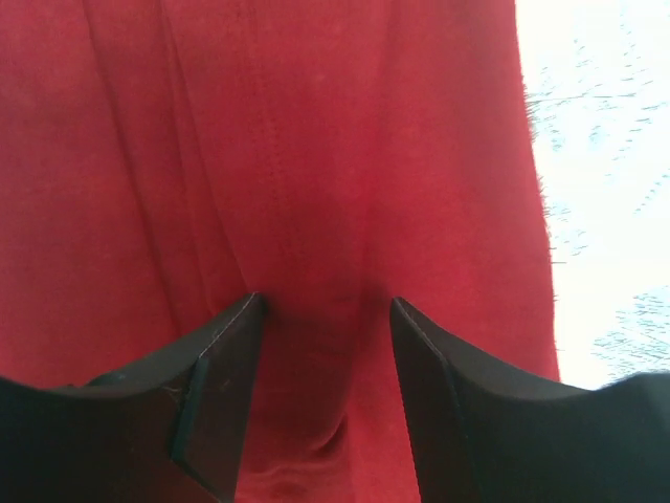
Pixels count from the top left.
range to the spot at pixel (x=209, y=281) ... 15 cm
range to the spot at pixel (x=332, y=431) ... 16 cm
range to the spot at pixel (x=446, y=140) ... 14 cm
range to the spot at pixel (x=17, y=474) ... 4 cm
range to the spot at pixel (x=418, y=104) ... 14 cm
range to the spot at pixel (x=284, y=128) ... 13 cm
